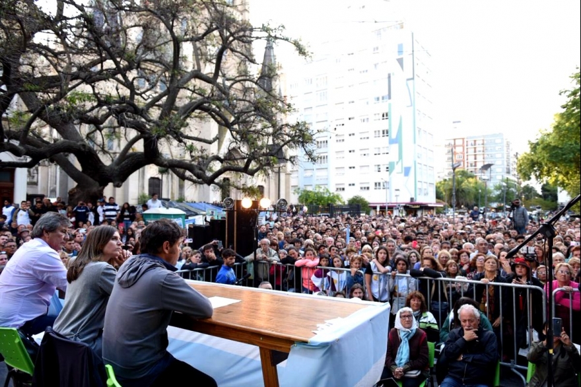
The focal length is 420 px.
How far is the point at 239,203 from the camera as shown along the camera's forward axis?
935 centimetres

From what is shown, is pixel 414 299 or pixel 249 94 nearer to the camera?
pixel 414 299

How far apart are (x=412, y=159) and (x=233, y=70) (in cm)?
4501

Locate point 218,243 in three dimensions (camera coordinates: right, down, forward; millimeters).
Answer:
(-1590, 1096, 9289)

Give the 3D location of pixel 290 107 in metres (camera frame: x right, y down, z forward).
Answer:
(-0.01, -3.03, 14.87)

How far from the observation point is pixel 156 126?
39.7 feet

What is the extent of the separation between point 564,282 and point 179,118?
10216 millimetres

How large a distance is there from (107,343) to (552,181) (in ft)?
127

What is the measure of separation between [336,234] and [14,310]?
12.4m

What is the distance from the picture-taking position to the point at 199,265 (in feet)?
24.0

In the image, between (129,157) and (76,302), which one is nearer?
(76,302)

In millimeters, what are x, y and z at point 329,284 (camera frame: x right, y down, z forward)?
(680, 1599, 7441)

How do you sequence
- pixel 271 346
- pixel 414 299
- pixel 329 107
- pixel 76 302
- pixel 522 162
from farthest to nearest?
pixel 329 107 → pixel 522 162 → pixel 414 299 → pixel 76 302 → pixel 271 346

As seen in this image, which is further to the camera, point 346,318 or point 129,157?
point 129,157

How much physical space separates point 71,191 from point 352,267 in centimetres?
1346

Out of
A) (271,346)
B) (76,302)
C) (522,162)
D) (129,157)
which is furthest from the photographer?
(522,162)

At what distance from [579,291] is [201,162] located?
11755mm

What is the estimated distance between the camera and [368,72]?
6994 centimetres

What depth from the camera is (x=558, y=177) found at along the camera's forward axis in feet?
109

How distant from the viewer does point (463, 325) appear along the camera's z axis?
450cm

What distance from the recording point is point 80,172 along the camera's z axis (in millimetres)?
15273

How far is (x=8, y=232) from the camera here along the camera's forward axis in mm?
8656

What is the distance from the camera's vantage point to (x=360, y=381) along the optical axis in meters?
2.86
